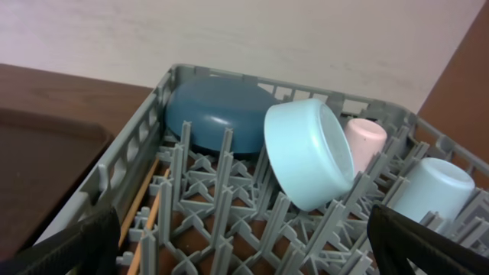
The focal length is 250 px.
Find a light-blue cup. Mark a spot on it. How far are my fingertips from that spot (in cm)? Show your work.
Where the fingertips would meet: pixel (241, 227), depth ≈ 9.5 cm
Light-blue cup: pixel (308, 149), depth ≈ 21.1 cm
Forward = object depth - fingertip depth = 21.1 - 9.5 = 11.6 cm
Right of the fingertips ≈ 5.7 cm
Down from the fingertips ≈ -2.4 cm
Straight-line distance = sqrt(forward^2 + right^2 + down^2) = sqrt(11.6^2 + 5.7^2 + (-2.4)^2) = 13.1 cm
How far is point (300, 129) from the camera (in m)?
0.218
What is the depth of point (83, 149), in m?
0.353
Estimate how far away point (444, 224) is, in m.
0.296
